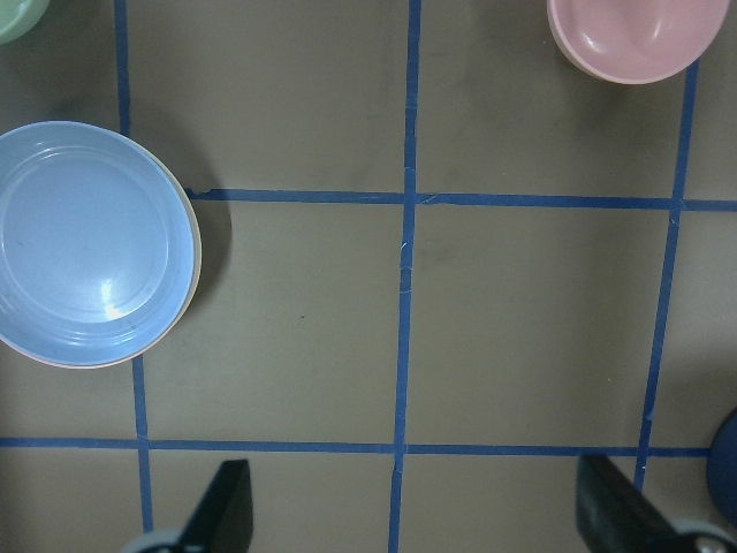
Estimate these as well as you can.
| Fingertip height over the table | 33.0 cm |
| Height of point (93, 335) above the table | 2.1 cm |
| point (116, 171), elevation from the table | 1.6 cm |
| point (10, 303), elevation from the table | 2.3 cm |
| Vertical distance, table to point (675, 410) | 0.0 cm |
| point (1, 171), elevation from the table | 2.7 cm |
